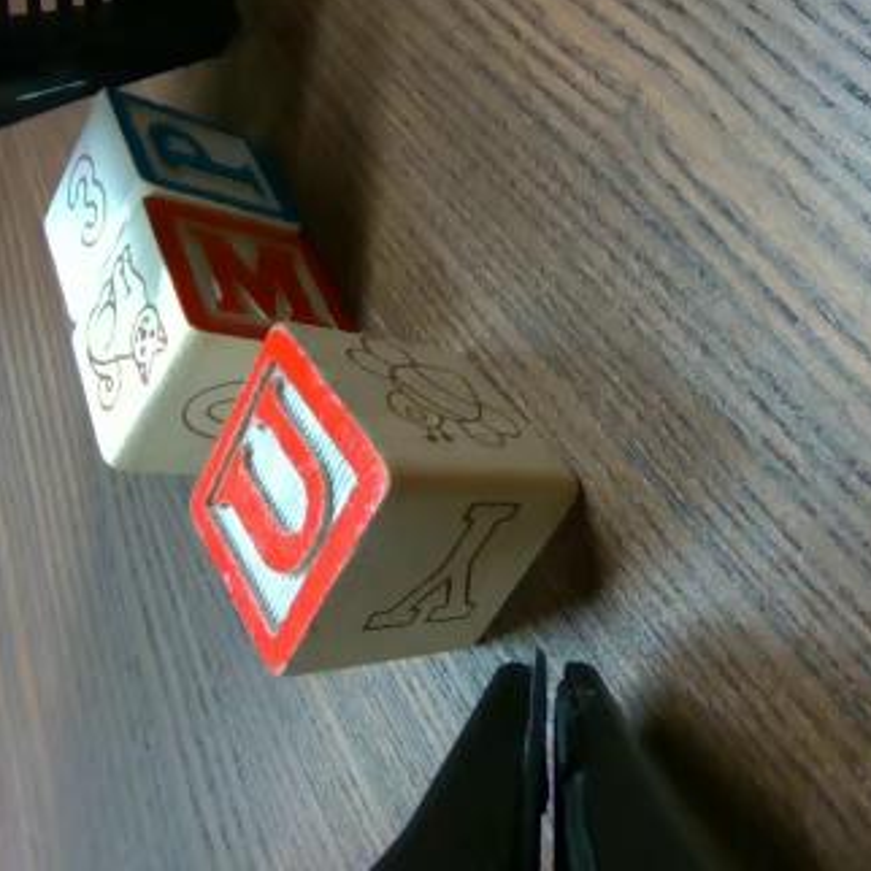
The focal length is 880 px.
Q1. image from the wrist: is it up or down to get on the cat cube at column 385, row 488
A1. up

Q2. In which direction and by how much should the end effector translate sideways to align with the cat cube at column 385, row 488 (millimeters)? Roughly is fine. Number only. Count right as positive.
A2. -16

